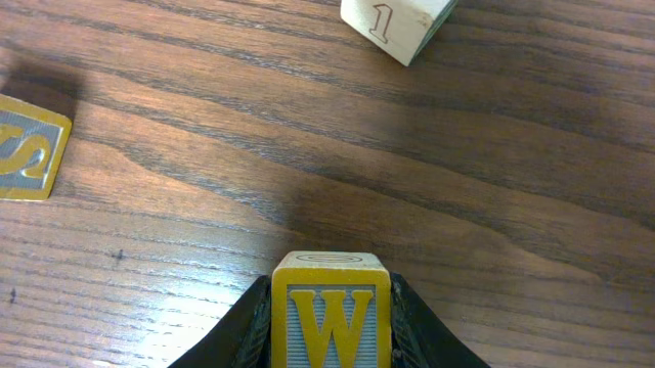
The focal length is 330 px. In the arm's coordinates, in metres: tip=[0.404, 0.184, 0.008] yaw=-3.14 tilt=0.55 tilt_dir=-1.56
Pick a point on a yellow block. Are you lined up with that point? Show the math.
Yellow block: pixel (331, 323)
Going straight down, the gripper lands at: (323, 304)
Offset right in the picture ~ 0.002 m
Offset up in the picture ~ -0.002 m
Picture right, in the arm's axes = (cos(yaw), sin(yaw)) = (cos(-3.14), sin(-3.14)) = (-1.000, -0.002)
Picture up, in the arm's axes = (-sin(yaw), cos(yaw)) = (0.002, -1.000)
Move = offset right * picture right + offset up * picture up = 0.002 * (-1.000, -0.002) + (-0.002) * (0.002, -1.000) = (-0.002, 0.002) m
Target = tip + move = (0.404, 0.184) + (-0.002, 0.002) = (0.402, 0.186) m
Distance to move = sqrt((-0.002)**2 + 0.002**2) = 0.003 m
Lined up (within 0.02 m)? 0.003 < 0.02, so yes
